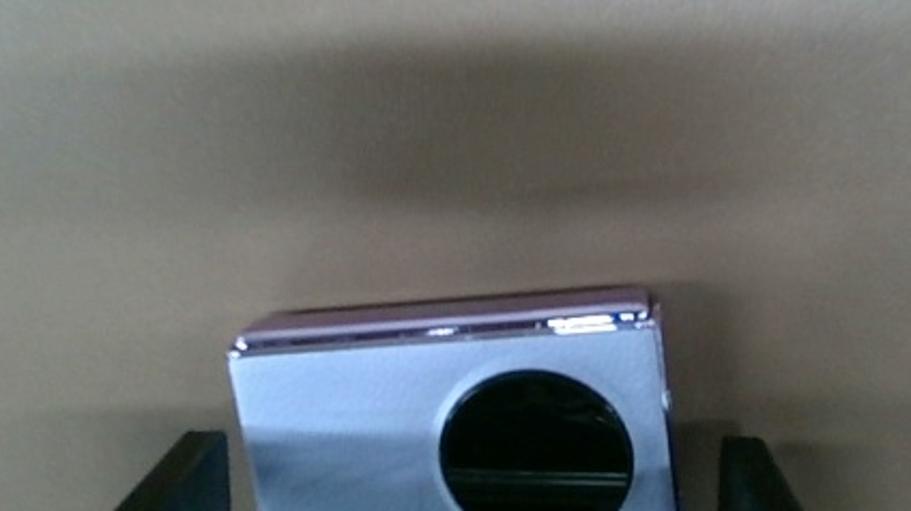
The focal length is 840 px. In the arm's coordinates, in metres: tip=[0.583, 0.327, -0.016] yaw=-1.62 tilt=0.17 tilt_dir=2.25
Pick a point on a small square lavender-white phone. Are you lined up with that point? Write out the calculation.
Small square lavender-white phone: pixel (460, 477)
Going straight down, the gripper lands at: (476, 454)
Gap right in the image ≈ 0.003 m
Gap up in the image ≈ 0.014 m (measured parallel to the ground, though from here the point appears below the landing spot)
Image right, in the arm's axes = (cos(yaw), sin(yaw)) = (cos(-1.62), sin(-1.62)) = (-0.049, -0.999)
Image up, in the arm's axes = (-sin(yaw), cos(yaw)) = (0.999, -0.049)
Move = gap right × image right + gap up × image up = 0.003 × (-0.049, -0.999) + 0.014 × (0.999, -0.049) = (0.014, -0.004) m
New position = tip + move = (0.583, 0.327) + (0.014, -0.004) = (0.597, 0.323) m
Distance to move = √(0.014² + (-0.004)²) = 0.015 m
Lined up (within 0.02 m)? 0.015 < 0.02, so yes
